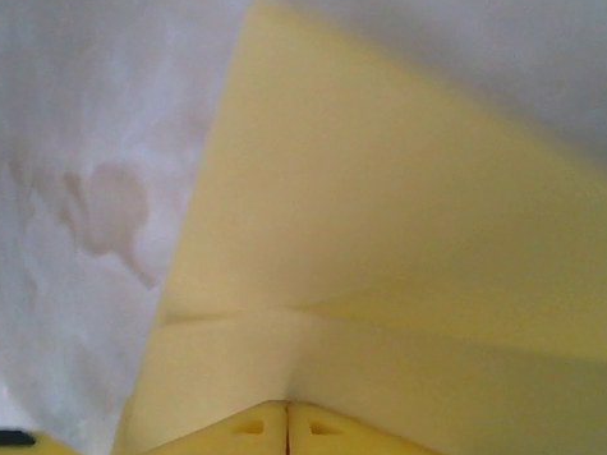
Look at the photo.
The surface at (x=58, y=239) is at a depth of 5.8 inches.
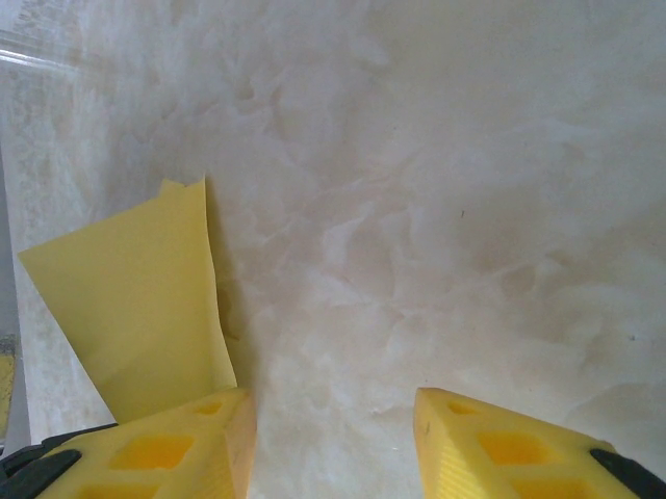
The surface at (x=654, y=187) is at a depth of 3.4 inches.
